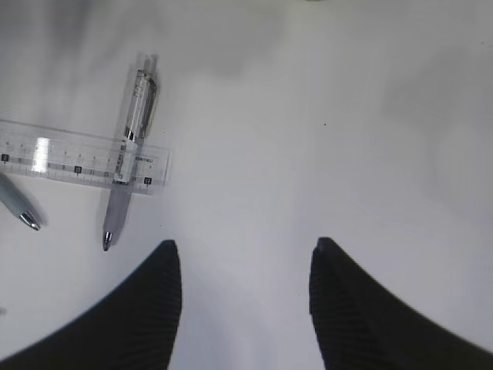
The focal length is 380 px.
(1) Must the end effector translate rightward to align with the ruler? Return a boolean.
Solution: False
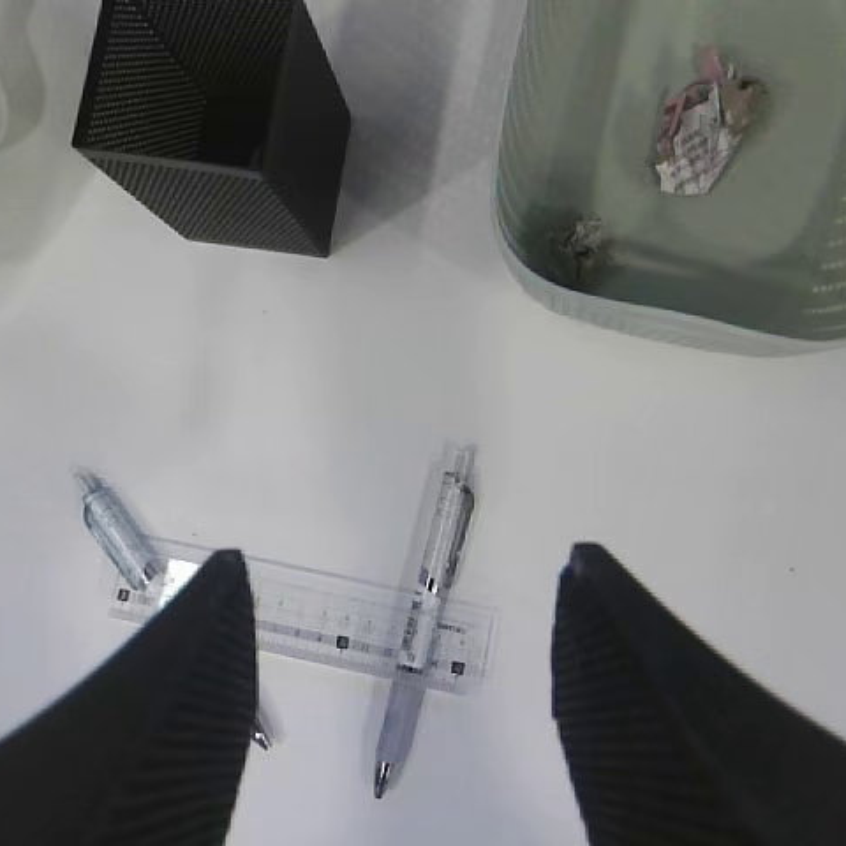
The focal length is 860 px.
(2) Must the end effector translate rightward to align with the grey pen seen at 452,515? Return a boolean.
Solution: True
